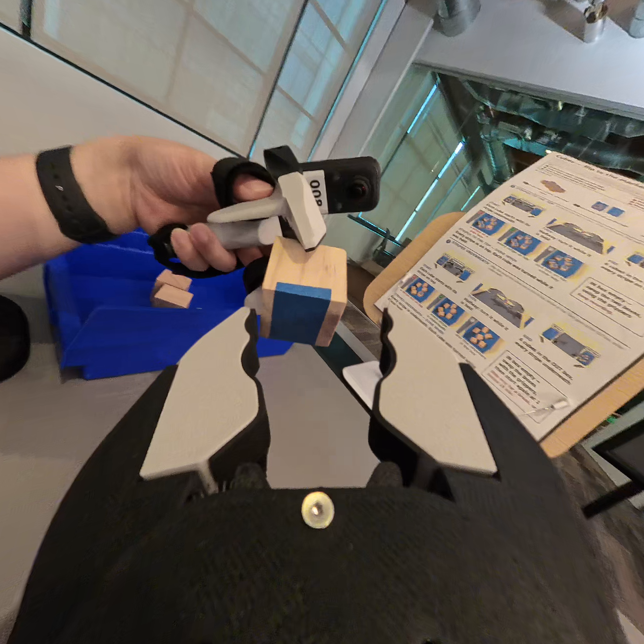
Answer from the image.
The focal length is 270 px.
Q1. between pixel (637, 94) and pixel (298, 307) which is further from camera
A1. pixel (637, 94)

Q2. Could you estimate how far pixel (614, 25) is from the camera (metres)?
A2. 1.88 meters

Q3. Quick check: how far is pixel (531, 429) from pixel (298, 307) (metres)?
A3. 0.36 meters

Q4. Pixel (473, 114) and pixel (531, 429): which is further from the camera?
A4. pixel (473, 114)

